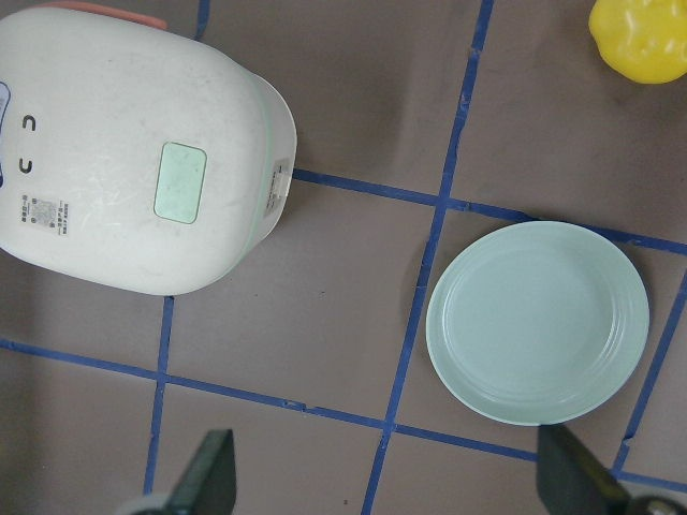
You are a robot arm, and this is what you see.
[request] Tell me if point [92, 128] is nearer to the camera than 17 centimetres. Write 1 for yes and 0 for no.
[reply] 0
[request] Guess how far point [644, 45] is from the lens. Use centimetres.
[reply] About 38.1 centimetres.
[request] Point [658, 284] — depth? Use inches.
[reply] About 18.3 inches.
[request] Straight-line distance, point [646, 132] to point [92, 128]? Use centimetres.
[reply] About 43.8 centimetres.
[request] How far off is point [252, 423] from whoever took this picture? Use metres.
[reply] About 0.534 metres.
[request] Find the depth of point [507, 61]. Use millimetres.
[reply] About 432 millimetres.
